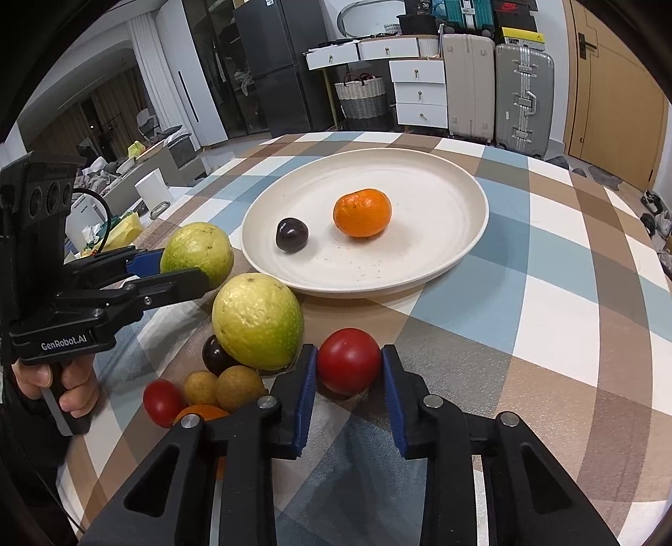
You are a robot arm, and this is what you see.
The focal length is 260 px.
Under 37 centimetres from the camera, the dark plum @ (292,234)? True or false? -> true
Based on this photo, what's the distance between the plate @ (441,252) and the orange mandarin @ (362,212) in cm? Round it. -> 6 centimetres
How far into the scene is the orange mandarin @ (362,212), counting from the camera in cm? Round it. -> 16 centimetres
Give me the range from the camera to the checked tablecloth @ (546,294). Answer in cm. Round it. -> 13 centimetres
